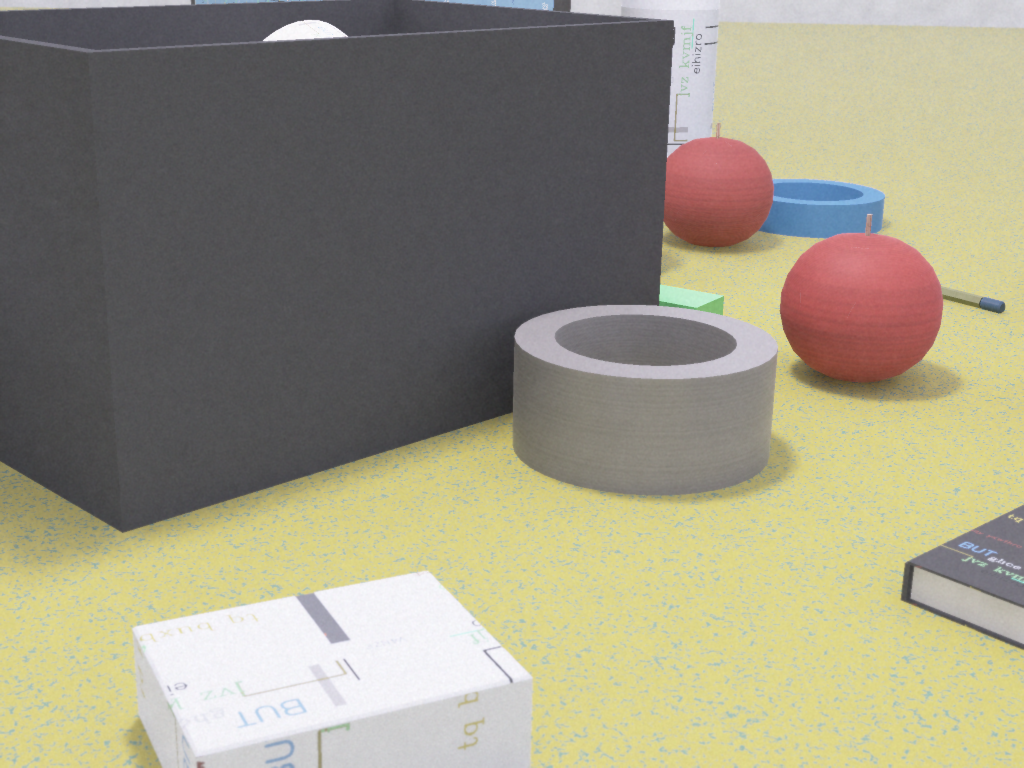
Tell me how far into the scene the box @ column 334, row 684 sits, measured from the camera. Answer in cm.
36.2 cm
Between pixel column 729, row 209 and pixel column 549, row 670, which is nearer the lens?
pixel column 549, row 670
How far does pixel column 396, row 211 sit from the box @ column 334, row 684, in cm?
25.5 cm
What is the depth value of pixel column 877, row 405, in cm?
66.8 cm
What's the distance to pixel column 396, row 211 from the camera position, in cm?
57.2 cm
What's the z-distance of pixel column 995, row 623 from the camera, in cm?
45.3 cm
